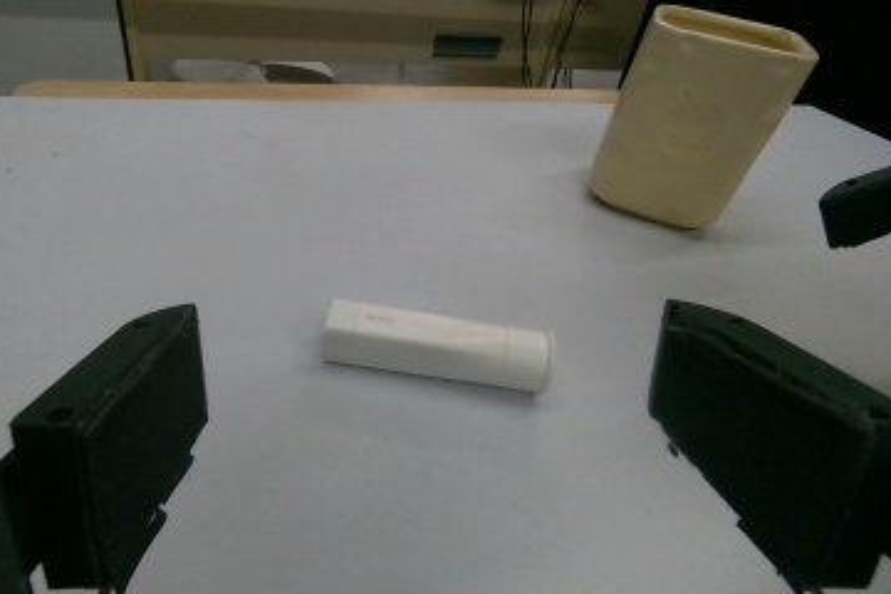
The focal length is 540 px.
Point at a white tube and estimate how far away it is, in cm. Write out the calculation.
Pixel: (382, 337)
Edge pixels: (328, 329), (551, 363)
Span in pixels = sqrt((551 - 328)^2 + (363 - 329)^2) = 226 px
Physical span ≈ 8.6 cm
Distance = focal length * physical span / span in pixels = 540 * 8.6 / 226 = 20.5 cm
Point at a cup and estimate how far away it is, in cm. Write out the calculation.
Pixel: (716, 77)
Edge pixels: (624, 86), (764, 145)
Span in pixels = sqrt((764 - 624)^2 + (145 - 86)^2) = 152 px
Physical span ≈ 8.1 cm
Distance = focal length * physical span / span in pixels = 540 * 8.1 / 152 = 28.8 cm
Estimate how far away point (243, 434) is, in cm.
18.9
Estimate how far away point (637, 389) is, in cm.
22.9
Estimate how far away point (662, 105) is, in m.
0.300
